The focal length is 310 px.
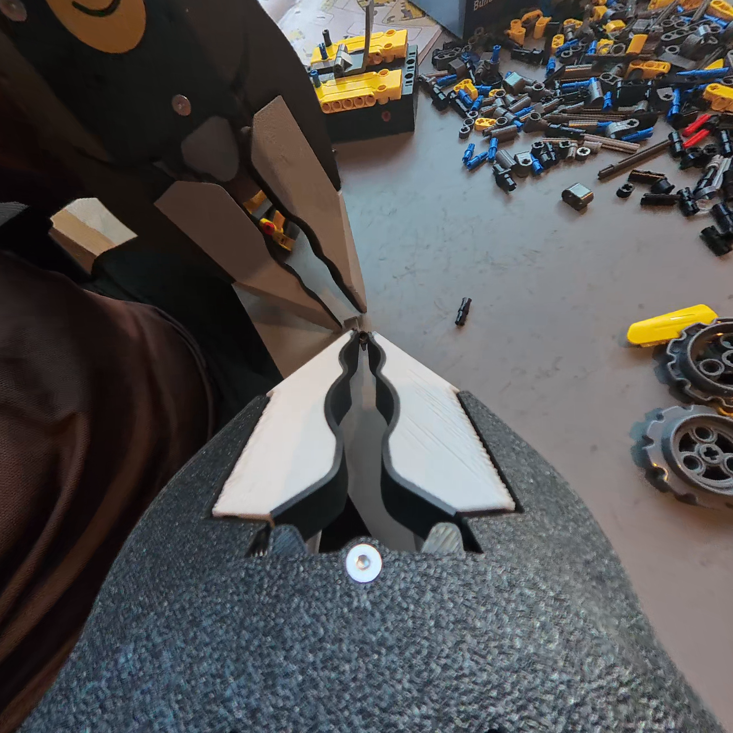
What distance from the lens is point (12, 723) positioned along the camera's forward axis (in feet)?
0.625

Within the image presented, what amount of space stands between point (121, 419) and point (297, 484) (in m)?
0.216

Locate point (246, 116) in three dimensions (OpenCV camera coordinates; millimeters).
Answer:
(-47, -97, 120)

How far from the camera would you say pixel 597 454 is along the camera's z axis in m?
0.138

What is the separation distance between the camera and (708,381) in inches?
4.92

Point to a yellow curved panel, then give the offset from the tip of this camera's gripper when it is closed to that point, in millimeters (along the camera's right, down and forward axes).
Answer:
(670, 325), offset (142, -5, -10)

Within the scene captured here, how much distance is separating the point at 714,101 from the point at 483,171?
13.4 cm

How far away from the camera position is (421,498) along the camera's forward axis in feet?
0.218

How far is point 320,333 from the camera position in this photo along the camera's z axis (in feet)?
0.619

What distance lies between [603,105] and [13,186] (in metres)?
0.397

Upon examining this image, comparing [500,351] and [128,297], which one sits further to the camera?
[128,297]

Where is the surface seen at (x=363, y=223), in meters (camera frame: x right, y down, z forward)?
(-0.002, -0.098, 0.212)

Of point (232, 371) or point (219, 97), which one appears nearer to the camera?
point (219, 97)

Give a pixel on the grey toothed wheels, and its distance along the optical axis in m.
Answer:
(702, 452), 0.121 m

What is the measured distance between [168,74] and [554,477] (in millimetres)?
170

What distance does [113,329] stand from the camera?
246 mm

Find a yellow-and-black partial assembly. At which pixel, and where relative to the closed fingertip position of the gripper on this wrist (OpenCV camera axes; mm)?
(368,91), offset (2, -172, 56)

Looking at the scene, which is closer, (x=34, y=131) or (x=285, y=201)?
(x=285, y=201)

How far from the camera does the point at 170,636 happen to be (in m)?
0.043

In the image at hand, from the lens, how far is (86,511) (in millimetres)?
192
